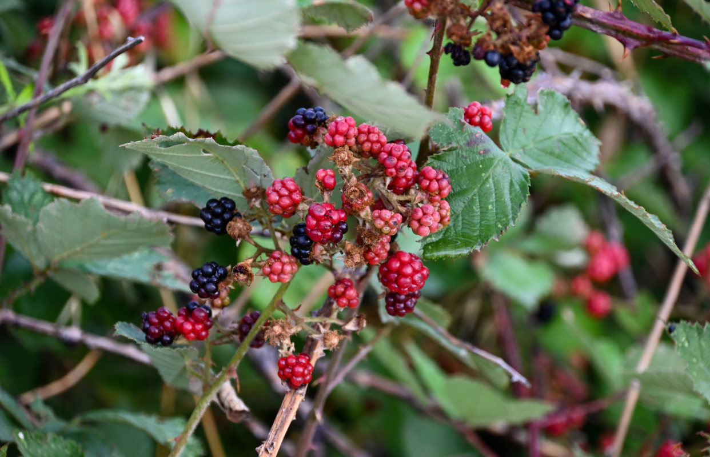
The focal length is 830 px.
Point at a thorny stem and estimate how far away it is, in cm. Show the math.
Location: (432, 82)
Endpoints: (419, 167), (441, 15)
Size in pixels = √((441 − 419)² + (167 − 15)²) = 154 px
Physical size ≈ 4.8 cm
Depth = focal length × physical size / size in pixels = 830 × 4.8 / 154 = 25.9 cm
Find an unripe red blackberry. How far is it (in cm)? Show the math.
Location: (403, 273)
Endpoints: (378, 272), (428, 273)
Size in pixels = √((428 − 378)² + (273 − 272)²) = 50 px
Physical size ≈ 1.6 cm
Depth = focal length × physical size / size in pixels = 830 × 1.6 / 50 = 26.6 cm
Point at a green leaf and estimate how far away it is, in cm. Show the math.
Location: (626, 204)
Endpoints: (543, 168), (697, 268)
Size in pixels = √((697 − 543)² + (268 − 168)²) = 184 px
Physical size ≈ 5.9 cm
Depth = focal length × physical size / size in pixels = 830 × 5.9 / 184 = 26.6 cm
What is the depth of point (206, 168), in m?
0.272
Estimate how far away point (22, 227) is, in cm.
32.9
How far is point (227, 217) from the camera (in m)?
0.270
